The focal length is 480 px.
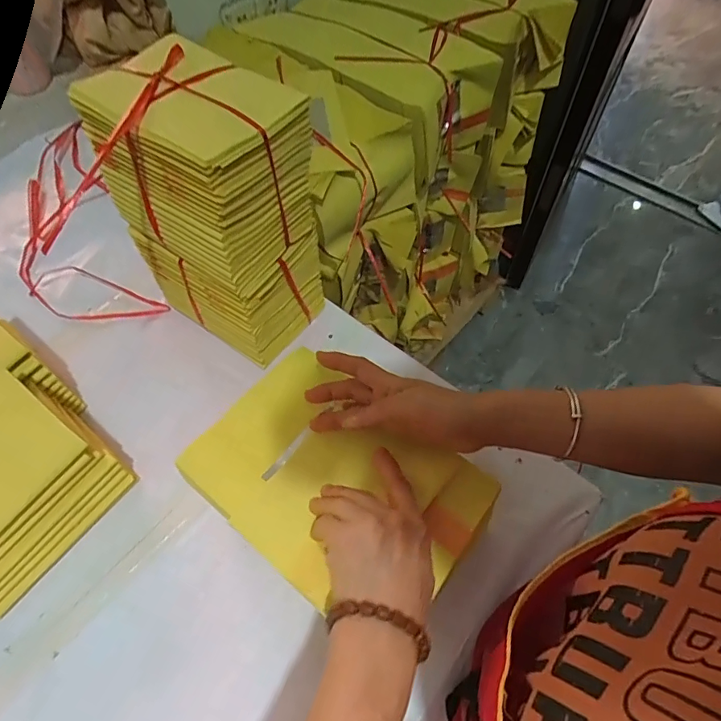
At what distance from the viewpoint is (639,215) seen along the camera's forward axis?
207.6 centimetres

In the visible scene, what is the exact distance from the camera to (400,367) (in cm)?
57.6

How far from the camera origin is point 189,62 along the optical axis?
418mm

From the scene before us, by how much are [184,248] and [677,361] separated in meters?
1.80

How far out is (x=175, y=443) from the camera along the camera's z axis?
516 millimetres

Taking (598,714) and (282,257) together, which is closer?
(598,714)

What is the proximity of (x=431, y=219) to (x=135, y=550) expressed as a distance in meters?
0.92

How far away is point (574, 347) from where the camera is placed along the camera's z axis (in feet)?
5.49

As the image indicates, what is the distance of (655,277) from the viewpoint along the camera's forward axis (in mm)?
2033

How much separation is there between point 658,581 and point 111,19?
3.331 feet

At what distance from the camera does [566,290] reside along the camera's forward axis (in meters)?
1.90

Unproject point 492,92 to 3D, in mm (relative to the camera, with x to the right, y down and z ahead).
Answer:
(245, -499, 894)

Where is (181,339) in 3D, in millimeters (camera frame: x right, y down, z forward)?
(-222, -26, 593)

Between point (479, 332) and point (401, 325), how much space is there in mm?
513

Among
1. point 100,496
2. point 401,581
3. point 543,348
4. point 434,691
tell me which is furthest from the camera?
point 543,348

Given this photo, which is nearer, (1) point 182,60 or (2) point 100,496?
(1) point 182,60

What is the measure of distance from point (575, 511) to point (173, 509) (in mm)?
403

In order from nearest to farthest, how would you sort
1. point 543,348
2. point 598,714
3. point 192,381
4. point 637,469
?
1. point 598,714
2. point 637,469
3. point 192,381
4. point 543,348

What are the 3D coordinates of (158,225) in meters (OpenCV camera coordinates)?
(-0.190, -0.127, 0.451)

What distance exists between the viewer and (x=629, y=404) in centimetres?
34.6

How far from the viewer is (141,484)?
19.52 inches

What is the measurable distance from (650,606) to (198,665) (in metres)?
0.39

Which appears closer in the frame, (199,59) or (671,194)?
(199,59)
